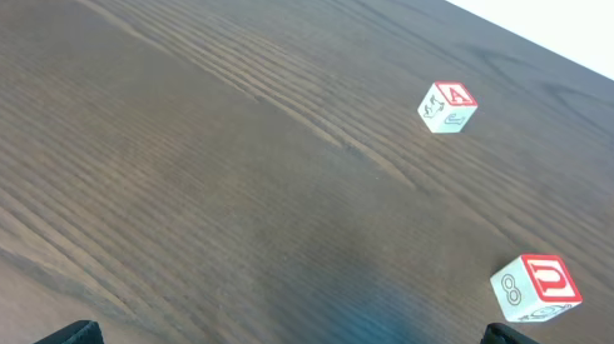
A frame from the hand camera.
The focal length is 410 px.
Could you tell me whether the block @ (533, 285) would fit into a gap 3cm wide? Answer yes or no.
no
